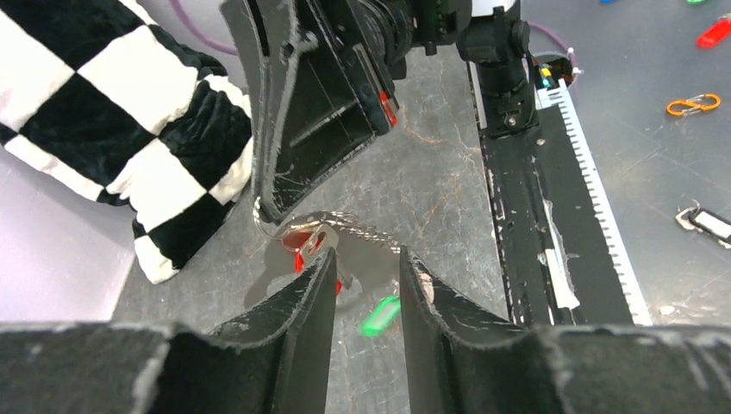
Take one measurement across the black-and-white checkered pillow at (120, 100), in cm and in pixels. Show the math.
True span ≈ 31.0 cm
Endpoints: (53, 176), (174, 41)
Span in pixels = sqrt((174 - 53)^2 + (176 - 41)^2) = 181 px
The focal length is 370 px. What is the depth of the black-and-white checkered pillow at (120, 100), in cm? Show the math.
Distance from the camera = focal length * true span / span in pixels = 370 * 31.0 / 181 = 63.4 cm
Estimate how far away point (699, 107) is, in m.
0.443
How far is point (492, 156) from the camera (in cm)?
53.3
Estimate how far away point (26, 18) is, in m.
0.520
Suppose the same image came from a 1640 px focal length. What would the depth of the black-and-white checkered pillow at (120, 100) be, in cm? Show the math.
Distance from the camera = focal length * true span / span in pixels = 1640 * 31.0 / 181 = 280.9 cm
